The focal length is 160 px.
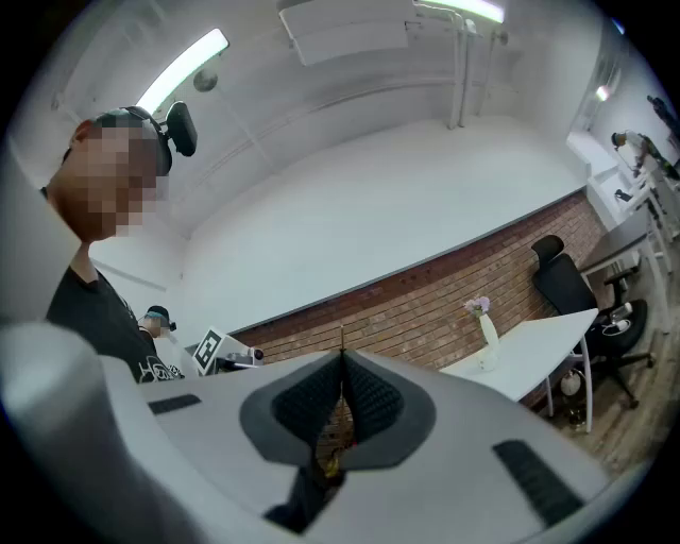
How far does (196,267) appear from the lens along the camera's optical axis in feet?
5.515

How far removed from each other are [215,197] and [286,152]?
3.821ft

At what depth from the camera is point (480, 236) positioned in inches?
36.30

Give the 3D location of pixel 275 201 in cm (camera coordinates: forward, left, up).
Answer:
(159.0, 71.6, 76.2)

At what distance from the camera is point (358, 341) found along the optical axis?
104.6 centimetres

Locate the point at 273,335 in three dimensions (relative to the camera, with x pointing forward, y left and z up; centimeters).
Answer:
(123.1, 56.8, -53.3)

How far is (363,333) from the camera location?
1.057 m

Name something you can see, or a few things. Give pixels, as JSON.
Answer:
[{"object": "spoon", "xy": [342, 341]}]

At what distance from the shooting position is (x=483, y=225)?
91.5 cm

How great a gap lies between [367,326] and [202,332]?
1650mm

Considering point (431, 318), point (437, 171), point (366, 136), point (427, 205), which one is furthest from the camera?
point (366, 136)

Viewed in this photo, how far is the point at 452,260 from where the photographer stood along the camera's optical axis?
1047 millimetres

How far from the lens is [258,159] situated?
5.304 feet

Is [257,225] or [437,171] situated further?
[257,225]

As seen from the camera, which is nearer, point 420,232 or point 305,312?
point 420,232

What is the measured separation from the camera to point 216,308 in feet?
4.358

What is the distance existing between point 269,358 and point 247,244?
1.101m

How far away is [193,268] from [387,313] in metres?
2.386
